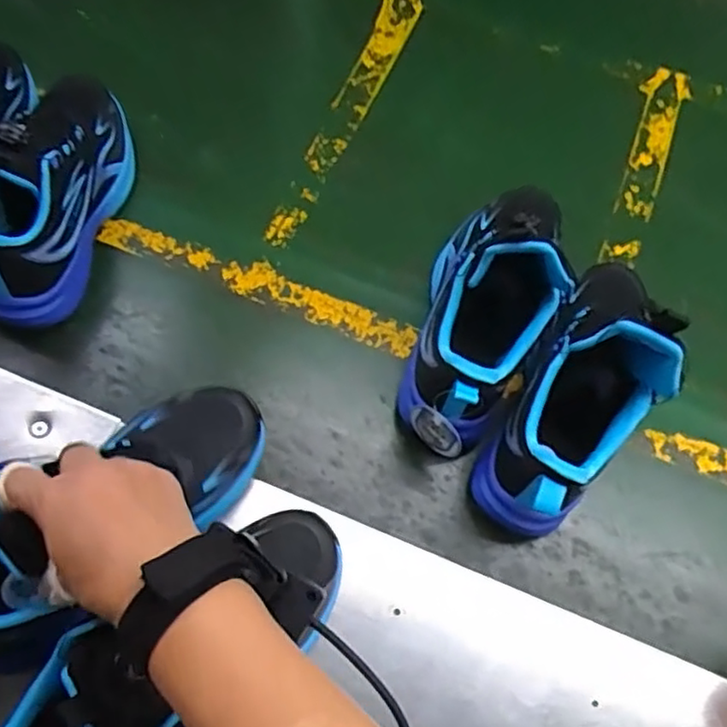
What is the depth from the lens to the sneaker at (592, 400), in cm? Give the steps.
Edge pixels: (652, 300), (500, 529)
Actual size across the line of sight ≈ 20.6 cm
Size in pixels = √((652 - 500)² + (529 - 300)²) = 275 px
Focal length ≈ 670 px
Depth = focal length · actual size / size in pixels = 670 · 20.6 / 275 = 50.2 cm
